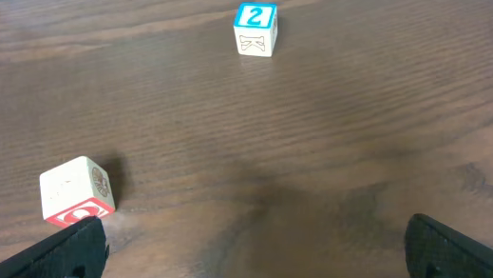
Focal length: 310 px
- Please say if the block at x=77, y=198 is on the left or right of the tool. Use a full sentence.
- To line up with the block at x=77, y=198, the gripper must shift left.
- Estimate how much forward motion is left before the fingertips draw even with the block at x=77, y=198. Use a full sentence.
- For the fingertips to be even with the block at x=77, y=198, the arm must advance 72 millimetres.
